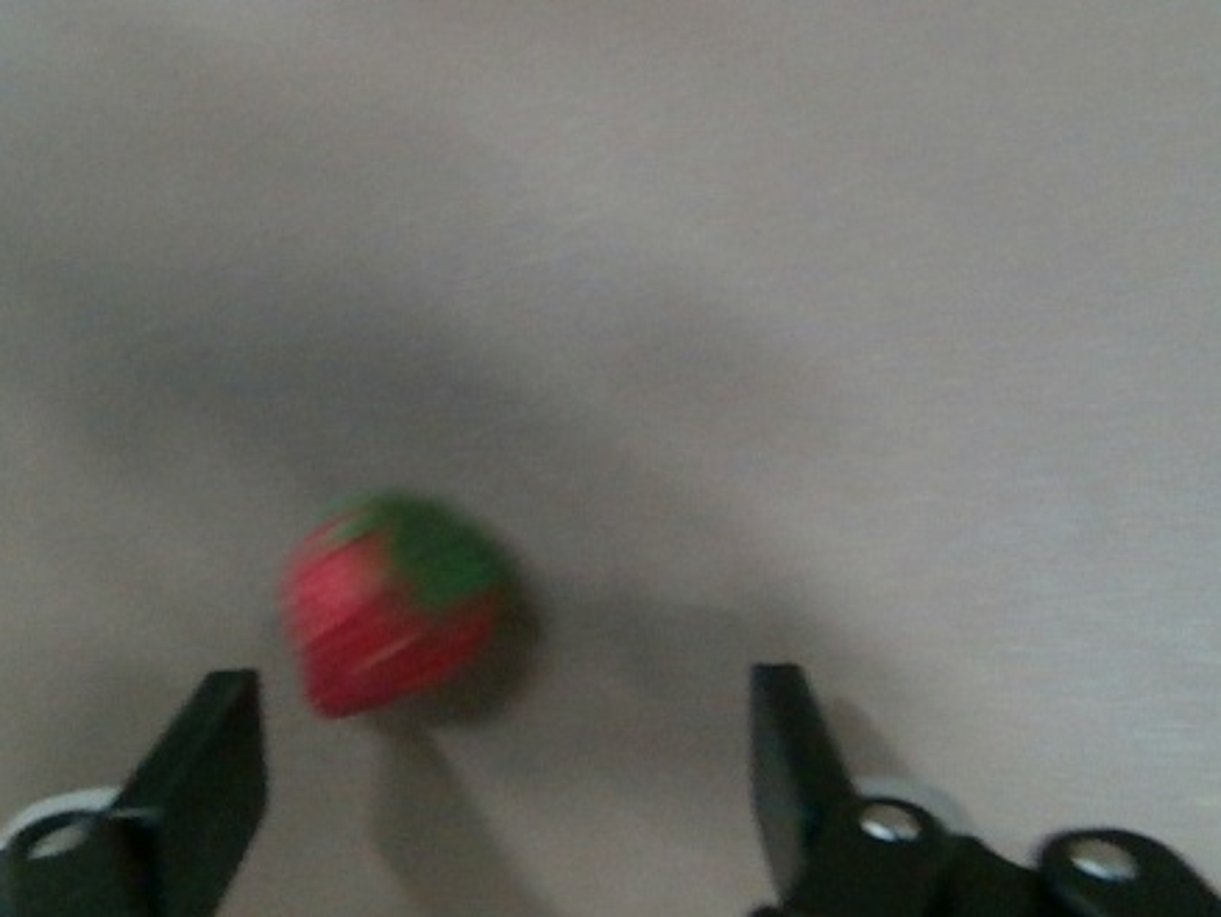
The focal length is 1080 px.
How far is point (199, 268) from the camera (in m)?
0.203
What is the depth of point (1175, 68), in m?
0.170
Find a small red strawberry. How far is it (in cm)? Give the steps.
Position in the image: (394, 586)
Endpoints: (291, 634), (497, 557)
Apparent size = √((497 − 291)² + (634 − 557)²) = 220 px
Real size ≈ 3.5 cm
Depth = focal length × real size / apparent size = 1080 × 3.5 / 220 = 17.2 cm
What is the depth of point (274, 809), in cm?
18.1
